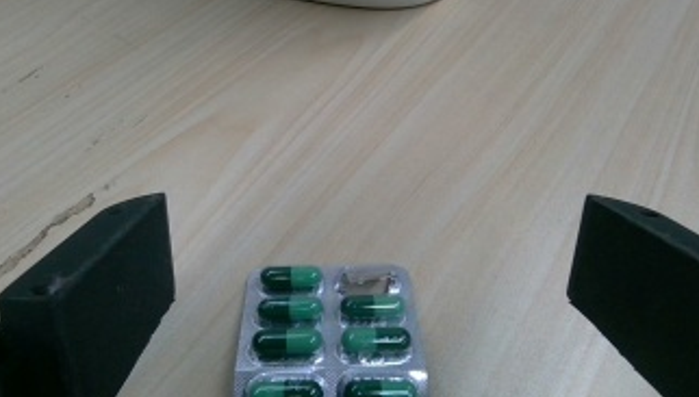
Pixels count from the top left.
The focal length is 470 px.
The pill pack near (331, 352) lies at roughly 153 mm from the camera.
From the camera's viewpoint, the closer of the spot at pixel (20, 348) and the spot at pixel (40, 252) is the spot at pixel (20, 348).
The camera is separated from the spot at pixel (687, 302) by 74 mm.
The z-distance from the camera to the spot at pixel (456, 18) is 257 mm.
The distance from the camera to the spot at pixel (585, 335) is 168 mm.
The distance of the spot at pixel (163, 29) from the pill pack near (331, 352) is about 185 mm.
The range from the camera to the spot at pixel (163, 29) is 238 mm.
